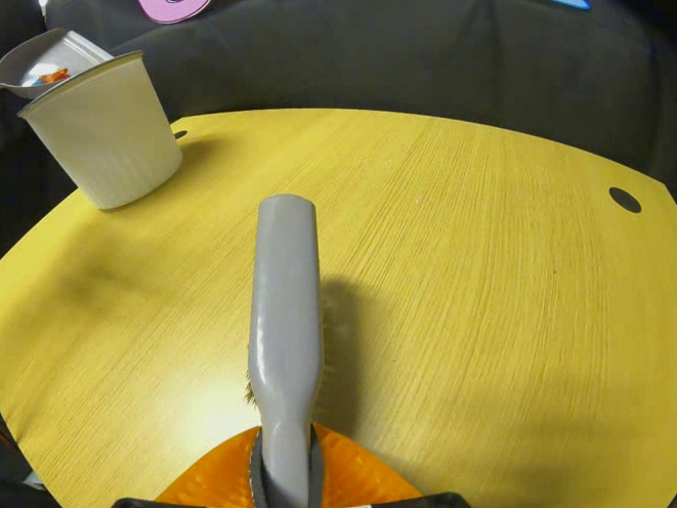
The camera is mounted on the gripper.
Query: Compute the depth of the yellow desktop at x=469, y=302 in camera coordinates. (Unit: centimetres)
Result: 18.0 centimetres
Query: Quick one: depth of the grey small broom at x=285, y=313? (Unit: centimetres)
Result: 12.2 centimetres
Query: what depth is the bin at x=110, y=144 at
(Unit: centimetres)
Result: 25.6 centimetres
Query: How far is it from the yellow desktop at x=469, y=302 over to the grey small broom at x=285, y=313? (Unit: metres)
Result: 0.113 metres
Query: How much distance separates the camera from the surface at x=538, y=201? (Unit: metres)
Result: 0.240 metres
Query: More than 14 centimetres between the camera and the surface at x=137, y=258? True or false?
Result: true
